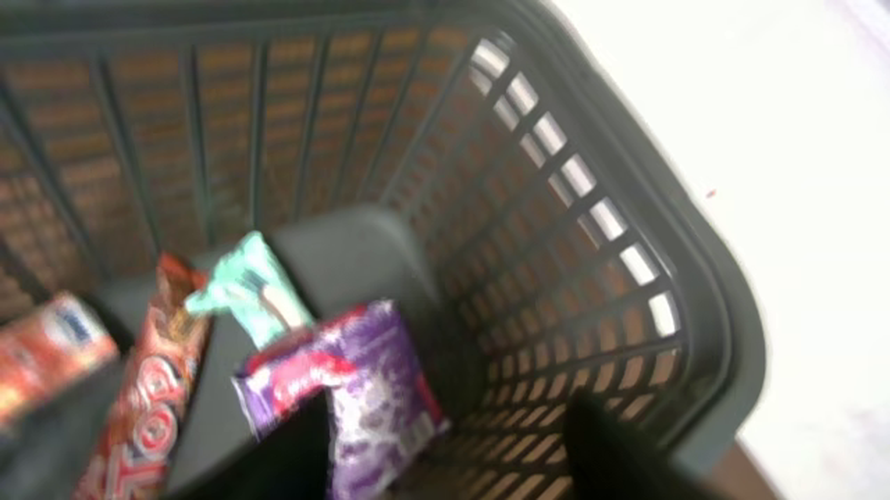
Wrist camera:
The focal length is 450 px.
The green packet at (x=248, y=290) gets reached by a sideways scan starting at the image centre if the scan goes which way, right or left?
A. left
B. right
Answer: A.
Sliding a ruler held flat across the picture from its bottom edge upward, which of the green packet at (x=248, y=290) or the red snack packet at (x=131, y=457) does the ruler reach first?
A. the green packet
B. the red snack packet
Answer: B.
